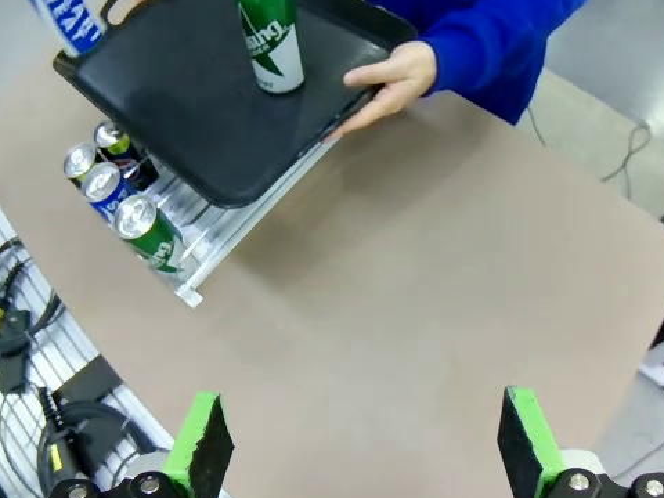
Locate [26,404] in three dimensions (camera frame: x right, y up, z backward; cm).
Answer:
(-53.2, -26.7, -73.3)

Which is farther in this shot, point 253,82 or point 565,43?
point 565,43

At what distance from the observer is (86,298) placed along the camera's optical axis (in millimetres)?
636

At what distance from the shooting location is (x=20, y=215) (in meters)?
0.716

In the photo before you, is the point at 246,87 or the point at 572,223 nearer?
the point at 246,87

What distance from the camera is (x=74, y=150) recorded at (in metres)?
0.584

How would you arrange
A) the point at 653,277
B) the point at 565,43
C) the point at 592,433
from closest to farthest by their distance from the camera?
1. the point at 592,433
2. the point at 653,277
3. the point at 565,43

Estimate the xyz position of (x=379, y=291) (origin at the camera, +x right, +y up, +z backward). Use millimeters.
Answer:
(56, -50, -588)

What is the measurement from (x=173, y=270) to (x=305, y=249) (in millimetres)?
163

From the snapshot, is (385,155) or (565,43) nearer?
(385,155)

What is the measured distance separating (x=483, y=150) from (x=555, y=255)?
17.5cm

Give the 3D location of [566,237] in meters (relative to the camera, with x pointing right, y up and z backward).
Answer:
(0.294, 0.014, -0.585)

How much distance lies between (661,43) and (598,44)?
37.9 centimetres

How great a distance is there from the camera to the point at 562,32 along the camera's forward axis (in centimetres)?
196.2

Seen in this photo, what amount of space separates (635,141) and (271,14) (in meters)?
1.771

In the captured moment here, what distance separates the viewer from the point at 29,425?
717mm

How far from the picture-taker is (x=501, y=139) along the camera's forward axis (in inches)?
25.80

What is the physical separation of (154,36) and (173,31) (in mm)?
27

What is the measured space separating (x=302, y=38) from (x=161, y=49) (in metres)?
0.184

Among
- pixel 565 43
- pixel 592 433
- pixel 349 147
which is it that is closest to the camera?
pixel 592 433

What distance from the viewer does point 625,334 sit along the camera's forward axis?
52.4 centimetres

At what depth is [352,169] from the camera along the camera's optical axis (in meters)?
0.663

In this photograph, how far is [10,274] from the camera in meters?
0.823
